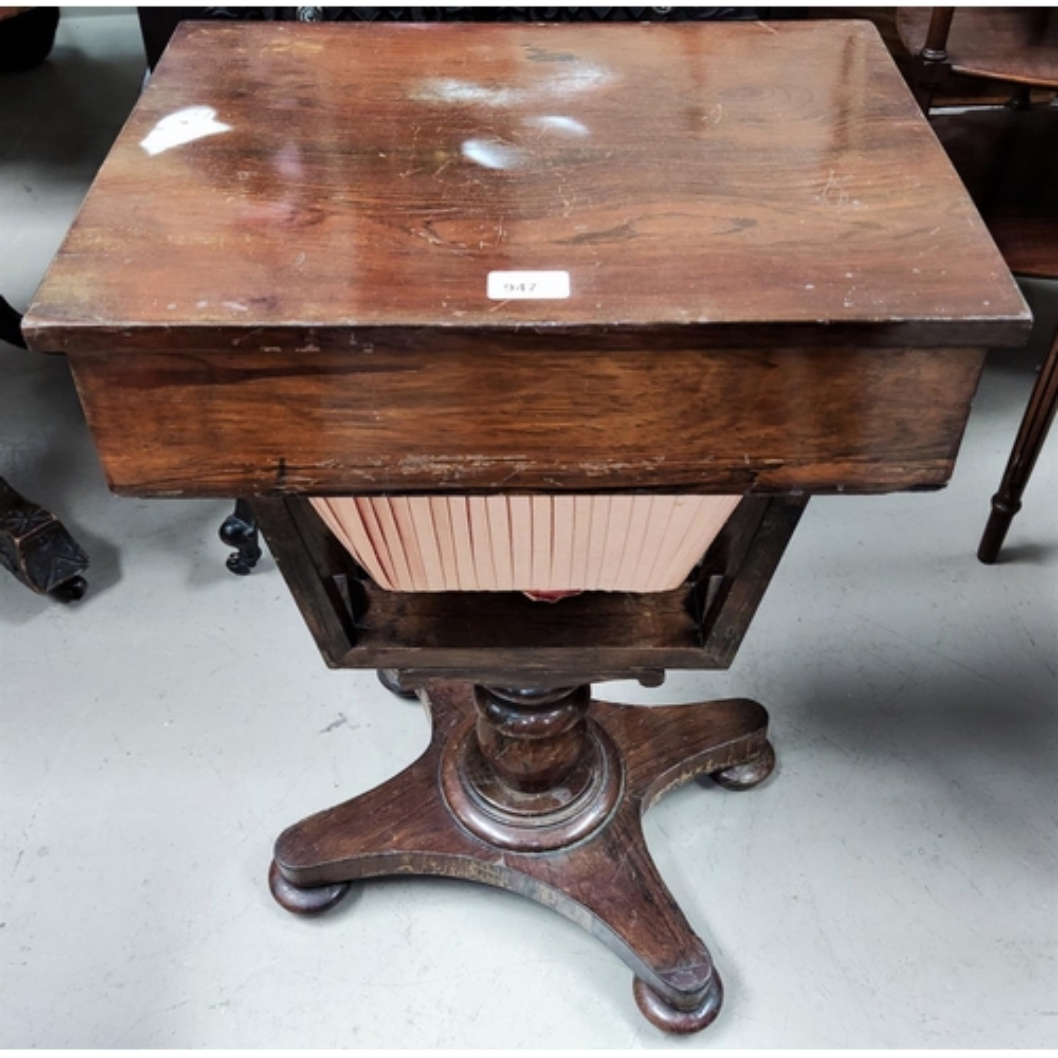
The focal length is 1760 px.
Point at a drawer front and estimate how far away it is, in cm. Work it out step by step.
Pixel: (523, 417)
Endpoints: (92, 424), (968, 411)
Span in pixels = √((968 − 92)² + (424 − 411)²) = 876 px
True span ≈ 50.7 cm
Depth = focal length × true span ÷ span in pixels = 1760 × 50.7 ÷ 876 = 101.9 cm
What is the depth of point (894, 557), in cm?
180.5
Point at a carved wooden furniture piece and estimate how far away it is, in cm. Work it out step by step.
Pixel: (527, 377)
Endpoints: (443, 30), (688, 1029)
Span in pixels = √((688 − 443)² + (1029 − 30)²) = 1029 px
True span ≈ 61.7 cm
Depth = focal length × true span ÷ span in pixels = 1760 × 61.7 ÷ 1029 = 105.5 cm
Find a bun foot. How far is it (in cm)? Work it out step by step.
Pixel: (680, 1014)
Endpoints: (635, 1004), (718, 1008)
Span in pixels = √((718 − 635)² + (1008 − 1004)²) = 83 px
True span ≈ 6.4 cm
Depth = focal length × true span ÷ span in pixels = 1760 × 6.4 ÷ 83 = 135.7 cm
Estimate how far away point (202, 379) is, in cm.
100.2
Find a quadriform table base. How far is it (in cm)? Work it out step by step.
Pixel: (538, 739)
Endpoints: (326, 659), (754, 786)
Span in pixels = √((754 − 326)² + (786 − 659)²) = 446 px
True span ≈ 35.5 cm
Depth = focal length × true span ÷ span in pixels = 1760 × 35.5 ÷ 446 = 140.1 cm
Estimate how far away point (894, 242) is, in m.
1.030
